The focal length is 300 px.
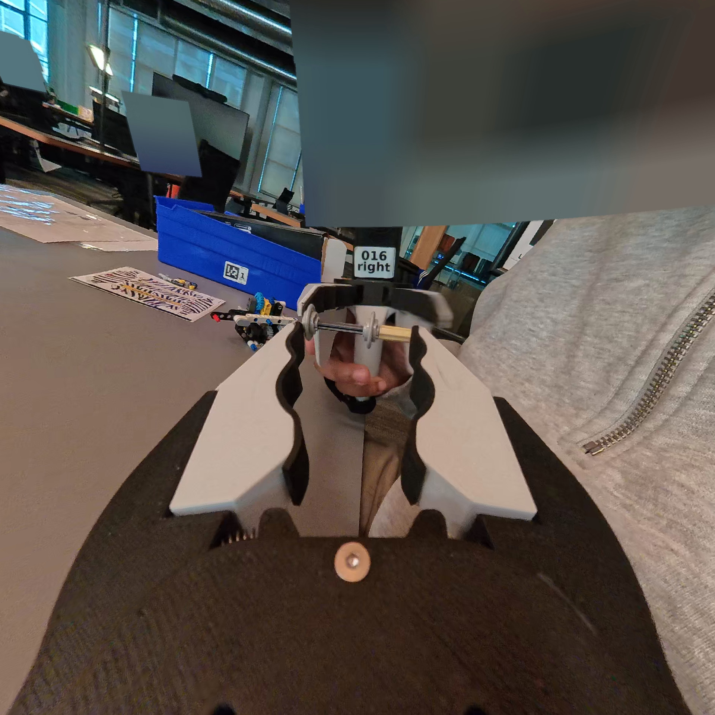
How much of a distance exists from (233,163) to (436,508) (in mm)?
2849

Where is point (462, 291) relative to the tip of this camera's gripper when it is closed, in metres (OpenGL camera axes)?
(1.658, 1.025, -4.592)

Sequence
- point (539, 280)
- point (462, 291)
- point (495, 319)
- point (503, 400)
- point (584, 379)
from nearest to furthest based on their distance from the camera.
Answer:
point (503, 400) < point (584, 379) < point (539, 280) < point (495, 319) < point (462, 291)

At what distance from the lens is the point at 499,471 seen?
69 millimetres

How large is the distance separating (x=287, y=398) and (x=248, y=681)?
66mm

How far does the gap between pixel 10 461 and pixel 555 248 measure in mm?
371

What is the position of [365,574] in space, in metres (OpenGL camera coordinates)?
(0.001, -0.037, -0.051)

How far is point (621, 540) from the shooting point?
0.383 ft

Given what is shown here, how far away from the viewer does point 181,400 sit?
0.248 metres

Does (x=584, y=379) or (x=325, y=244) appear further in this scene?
(x=325, y=244)

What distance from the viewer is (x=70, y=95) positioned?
4621 millimetres

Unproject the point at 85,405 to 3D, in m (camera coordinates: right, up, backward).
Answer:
(-0.190, -0.033, -0.210)

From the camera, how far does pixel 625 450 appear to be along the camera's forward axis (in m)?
0.135

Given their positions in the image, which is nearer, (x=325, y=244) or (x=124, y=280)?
(x=124, y=280)

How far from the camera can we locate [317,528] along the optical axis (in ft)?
0.632

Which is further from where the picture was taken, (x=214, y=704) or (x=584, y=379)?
(x=584, y=379)

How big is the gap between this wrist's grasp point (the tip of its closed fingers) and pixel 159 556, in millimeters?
116

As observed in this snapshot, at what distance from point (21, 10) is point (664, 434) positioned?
27.391ft

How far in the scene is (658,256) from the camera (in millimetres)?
162

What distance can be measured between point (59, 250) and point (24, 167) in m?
5.325

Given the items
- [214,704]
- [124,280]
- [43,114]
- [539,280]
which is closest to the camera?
[214,704]

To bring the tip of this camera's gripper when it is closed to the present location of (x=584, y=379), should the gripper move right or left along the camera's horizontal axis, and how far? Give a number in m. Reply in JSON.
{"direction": "right", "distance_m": 0.128}

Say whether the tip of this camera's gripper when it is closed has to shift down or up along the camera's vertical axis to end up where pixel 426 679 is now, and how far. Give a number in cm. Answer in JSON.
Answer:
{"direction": "down", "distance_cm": 5.6}

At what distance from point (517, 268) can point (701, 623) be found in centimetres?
24.5

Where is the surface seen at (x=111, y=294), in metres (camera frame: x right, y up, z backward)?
(-0.296, 0.076, -0.361)

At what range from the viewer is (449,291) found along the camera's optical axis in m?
4.738

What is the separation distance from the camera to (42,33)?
4.491m
